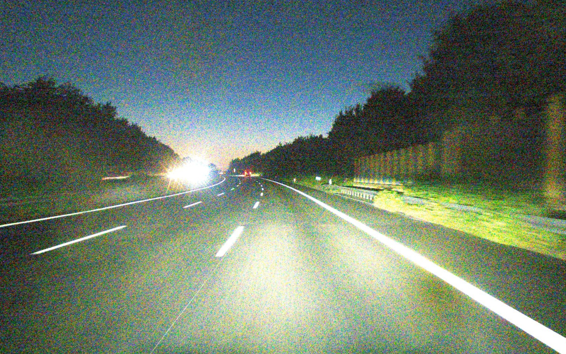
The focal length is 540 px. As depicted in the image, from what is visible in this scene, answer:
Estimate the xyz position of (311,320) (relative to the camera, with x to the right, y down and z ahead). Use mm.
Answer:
(310, 1498, 5865)

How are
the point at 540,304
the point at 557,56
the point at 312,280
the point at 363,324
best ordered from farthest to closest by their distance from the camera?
the point at 557,56 → the point at 312,280 → the point at 540,304 → the point at 363,324

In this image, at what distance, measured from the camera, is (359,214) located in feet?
75.3

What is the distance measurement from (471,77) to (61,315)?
24.0m

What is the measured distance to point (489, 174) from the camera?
18839mm

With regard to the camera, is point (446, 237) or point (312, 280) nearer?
point (312, 280)

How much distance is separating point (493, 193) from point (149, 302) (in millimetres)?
12464

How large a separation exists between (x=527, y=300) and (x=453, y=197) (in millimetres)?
12145

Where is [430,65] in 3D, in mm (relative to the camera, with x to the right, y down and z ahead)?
(8397, -6034, 30209)

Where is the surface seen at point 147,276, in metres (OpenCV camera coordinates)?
(-2.12, 1.49, 8.49)

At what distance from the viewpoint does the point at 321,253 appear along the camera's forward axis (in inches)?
440

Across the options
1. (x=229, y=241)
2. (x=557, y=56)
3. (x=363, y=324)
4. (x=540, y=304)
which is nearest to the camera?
(x=363, y=324)

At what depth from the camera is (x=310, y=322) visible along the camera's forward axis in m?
5.85

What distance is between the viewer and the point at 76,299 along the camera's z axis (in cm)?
688

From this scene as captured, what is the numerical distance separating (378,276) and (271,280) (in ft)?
5.80

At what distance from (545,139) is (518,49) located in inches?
230

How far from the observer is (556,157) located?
14.6m

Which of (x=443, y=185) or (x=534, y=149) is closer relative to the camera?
(x=534, y=149)

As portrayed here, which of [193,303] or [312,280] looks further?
[312,280]

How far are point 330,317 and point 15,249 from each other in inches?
335

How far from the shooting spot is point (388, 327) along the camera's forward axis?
18.5 feet

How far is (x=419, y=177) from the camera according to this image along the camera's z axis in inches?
1014

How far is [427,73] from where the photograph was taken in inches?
1235
